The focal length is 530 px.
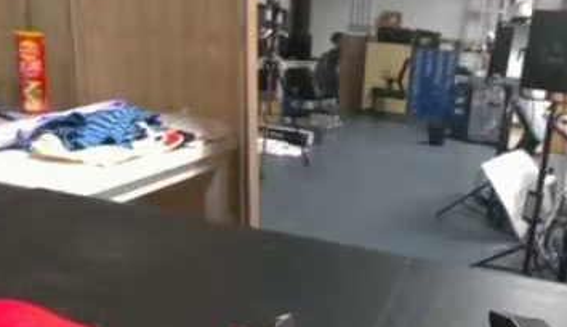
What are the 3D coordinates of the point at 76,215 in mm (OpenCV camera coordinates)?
(-270, 71, 745)

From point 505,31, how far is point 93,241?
2.74 metres

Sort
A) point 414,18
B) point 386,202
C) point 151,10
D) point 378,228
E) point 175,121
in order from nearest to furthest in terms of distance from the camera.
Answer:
point 175,121 < point 151,10 < point 378,228 < point 386,202 < point 414,18

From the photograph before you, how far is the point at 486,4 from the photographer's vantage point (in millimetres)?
6845

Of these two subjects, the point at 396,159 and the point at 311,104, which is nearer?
the point at 396,159

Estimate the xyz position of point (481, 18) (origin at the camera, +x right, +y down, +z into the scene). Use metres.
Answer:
(2.663, -1.958, 6.916)

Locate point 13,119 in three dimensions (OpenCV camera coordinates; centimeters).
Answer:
(-63.6, -10.1, 138.6)

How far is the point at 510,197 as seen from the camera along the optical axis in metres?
2.97

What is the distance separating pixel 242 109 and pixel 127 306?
2.444 ft

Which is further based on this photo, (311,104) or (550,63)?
(311,104)

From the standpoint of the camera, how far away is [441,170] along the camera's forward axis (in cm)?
453.4

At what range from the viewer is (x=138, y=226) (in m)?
0.71

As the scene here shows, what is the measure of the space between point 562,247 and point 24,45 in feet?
6.54

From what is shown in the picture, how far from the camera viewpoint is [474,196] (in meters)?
3.67

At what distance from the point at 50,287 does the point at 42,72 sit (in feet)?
3.67

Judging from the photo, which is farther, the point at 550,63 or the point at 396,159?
the point at 396,159

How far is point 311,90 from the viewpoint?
6332 millimetres

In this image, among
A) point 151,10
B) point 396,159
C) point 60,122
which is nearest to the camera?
point 60,122

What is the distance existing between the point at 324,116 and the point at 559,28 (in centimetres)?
430.3

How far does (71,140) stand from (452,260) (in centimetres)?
208.3

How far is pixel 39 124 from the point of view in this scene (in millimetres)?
1094

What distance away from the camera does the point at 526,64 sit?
207.4cm

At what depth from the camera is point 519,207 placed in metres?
3.00
